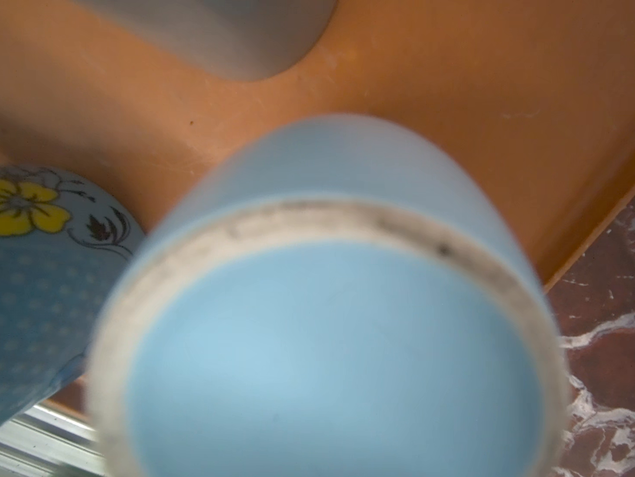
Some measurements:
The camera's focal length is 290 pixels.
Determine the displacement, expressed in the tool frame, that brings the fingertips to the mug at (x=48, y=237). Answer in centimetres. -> Shift 10.0 centimetres to the left, 5.1 centimetres up and 2.8 centimetres forward.
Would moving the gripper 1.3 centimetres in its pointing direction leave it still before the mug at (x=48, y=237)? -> Yes.
